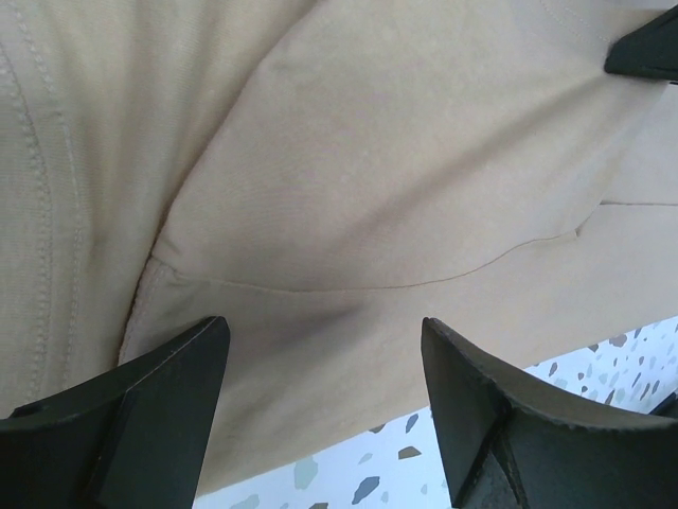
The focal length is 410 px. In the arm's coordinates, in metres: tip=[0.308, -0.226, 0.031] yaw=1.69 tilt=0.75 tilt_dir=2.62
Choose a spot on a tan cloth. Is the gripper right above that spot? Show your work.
Tan cloth: pixel (333, 172)
Spot straight below the gripper: (296, 305)
Error right in the picture ~ 0.016 m
Error up in the picture ~ 0.052 m
Picture right, in the arm's axes = (cos(yaw), sin(yaw)) = (cos(1.69), sin(1.69)) = (-0.119, 0.993)
Picture up, in the arm's axes = (-sin(yaw), cos(yaw)) = (-0.993, -0.119)
Move = error right * picture right + error up * picture up = 0.016 * (-0.119, 0.993) + 0.052 * (-0.993, -0.119) = (-0.054, 0.010) m
Goal = tip + move = (0.308, -0.226) + (-0.054, 0.010) = (0.254, -0.216) m
Distance to move = sqrt((-0.054)**2 + 0.010**2) = 0.055 m
Lined up (within 0.02 m)? 0.055 >= 0.02, so no
